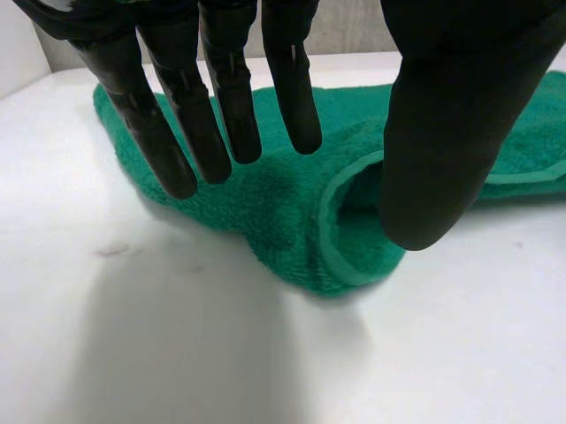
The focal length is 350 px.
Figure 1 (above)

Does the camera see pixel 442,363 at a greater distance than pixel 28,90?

no

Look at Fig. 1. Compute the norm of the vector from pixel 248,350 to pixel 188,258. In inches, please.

2.6

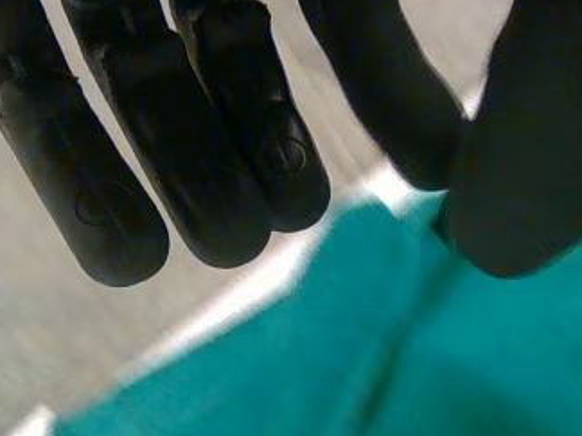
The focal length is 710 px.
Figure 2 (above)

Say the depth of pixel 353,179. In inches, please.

24.0

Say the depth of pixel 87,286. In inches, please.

21.4

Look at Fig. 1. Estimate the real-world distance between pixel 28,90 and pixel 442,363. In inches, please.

25.4

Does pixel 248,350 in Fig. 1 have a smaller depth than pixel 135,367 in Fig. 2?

yes

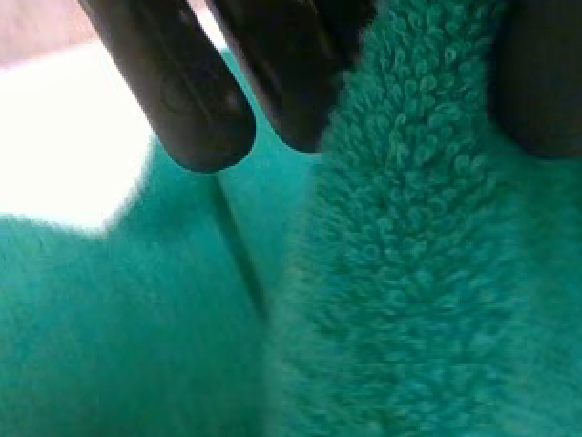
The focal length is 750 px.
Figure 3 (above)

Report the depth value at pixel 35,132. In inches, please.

19.1

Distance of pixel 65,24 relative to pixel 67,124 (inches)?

5.5

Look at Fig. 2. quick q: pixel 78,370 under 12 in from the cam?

no

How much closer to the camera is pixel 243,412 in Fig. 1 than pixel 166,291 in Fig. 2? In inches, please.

17.0

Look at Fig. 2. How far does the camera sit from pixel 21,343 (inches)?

20.9

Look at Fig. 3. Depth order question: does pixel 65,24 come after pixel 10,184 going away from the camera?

yes

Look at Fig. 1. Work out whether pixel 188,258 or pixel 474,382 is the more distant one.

pixel 188,258

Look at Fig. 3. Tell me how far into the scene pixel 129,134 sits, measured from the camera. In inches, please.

17.9

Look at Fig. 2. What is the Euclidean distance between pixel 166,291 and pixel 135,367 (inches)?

2.6

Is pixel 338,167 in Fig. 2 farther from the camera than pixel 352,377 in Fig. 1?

yes

